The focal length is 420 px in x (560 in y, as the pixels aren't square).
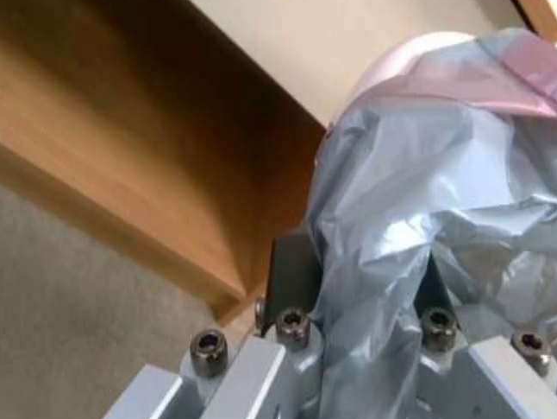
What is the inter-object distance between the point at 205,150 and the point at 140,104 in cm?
8.9

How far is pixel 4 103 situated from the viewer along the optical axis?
1.334 feet

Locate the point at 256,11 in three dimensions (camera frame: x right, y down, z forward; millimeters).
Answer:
(-15, -103, 294)

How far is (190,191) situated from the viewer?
0.516m

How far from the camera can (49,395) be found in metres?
0.405

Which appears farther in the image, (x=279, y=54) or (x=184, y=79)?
(x=184, y=79)

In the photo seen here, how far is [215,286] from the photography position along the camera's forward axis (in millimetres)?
526

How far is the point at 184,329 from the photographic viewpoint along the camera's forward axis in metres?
0.521

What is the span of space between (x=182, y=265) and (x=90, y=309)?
100 mm

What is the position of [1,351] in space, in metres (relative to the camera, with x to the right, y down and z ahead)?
(-0.252, 0.097, 0.394)

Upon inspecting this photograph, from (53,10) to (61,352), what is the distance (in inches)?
10.95

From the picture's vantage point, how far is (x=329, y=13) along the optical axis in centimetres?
28.8

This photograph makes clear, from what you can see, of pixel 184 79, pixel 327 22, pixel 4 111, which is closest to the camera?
pixel 327 22

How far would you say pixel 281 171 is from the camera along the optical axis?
1.837ft

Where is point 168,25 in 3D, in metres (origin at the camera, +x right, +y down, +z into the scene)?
(-0.151, -0.191, 0.594)

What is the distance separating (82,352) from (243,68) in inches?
15.39

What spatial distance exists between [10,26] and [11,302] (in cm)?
20.7

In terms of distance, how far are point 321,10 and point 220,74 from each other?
36.3 cm

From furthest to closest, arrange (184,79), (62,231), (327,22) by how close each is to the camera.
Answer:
1. (184,79)
2. (62,231)
3. (327,22)

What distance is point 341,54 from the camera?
30.6cm

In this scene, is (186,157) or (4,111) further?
(186,157)

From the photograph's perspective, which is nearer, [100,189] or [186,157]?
[100,189]

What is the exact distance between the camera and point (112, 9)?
0.536m
